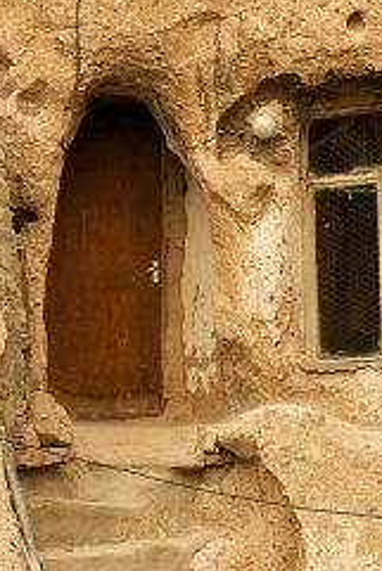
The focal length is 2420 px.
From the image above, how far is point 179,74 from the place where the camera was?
17.5 meters

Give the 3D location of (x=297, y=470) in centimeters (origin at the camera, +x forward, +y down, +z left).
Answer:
(1616, 124, -72)

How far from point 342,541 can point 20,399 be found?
243cm

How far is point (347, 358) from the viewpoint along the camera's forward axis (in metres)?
17.5

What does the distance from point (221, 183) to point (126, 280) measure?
132cm

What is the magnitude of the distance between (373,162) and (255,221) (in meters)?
0.97

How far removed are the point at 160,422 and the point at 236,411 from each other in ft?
2.41

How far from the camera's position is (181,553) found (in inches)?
641

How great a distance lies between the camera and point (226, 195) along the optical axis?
17.5 m

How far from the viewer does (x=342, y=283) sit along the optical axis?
17637 mm

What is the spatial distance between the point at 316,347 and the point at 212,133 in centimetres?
172

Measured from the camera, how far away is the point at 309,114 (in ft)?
57.9

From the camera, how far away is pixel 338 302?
17.6 metres

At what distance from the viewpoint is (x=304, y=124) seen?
1770 cm

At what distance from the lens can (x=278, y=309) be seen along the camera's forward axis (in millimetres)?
17449

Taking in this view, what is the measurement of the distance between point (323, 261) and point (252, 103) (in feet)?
4.17

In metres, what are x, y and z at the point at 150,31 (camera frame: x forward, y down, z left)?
(17.48, -1.82, 0.29)

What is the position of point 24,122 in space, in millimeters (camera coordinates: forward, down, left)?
(17494, -1172, 1191)
